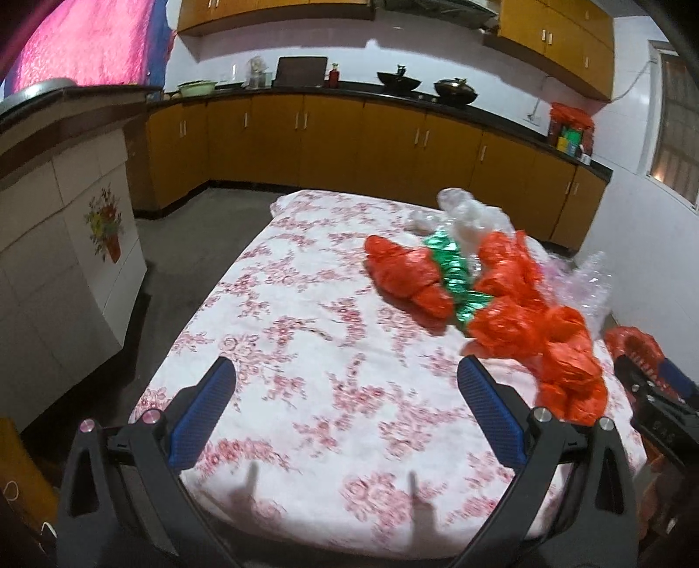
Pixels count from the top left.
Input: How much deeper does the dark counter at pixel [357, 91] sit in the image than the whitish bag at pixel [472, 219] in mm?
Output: 1018 mm
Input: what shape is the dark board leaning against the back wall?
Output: it's roughly rectangular.
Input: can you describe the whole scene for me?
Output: it's a kitchen with brown cabinets and a dark counter running along the back wall, with a couple of pans on it. in front is a table with a red and white floral cloth, and a pile of red, green and clear plastic bags sits on its right side. gripper jaws with blue pads show at the bottom of the view.
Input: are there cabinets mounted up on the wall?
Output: yes, there are
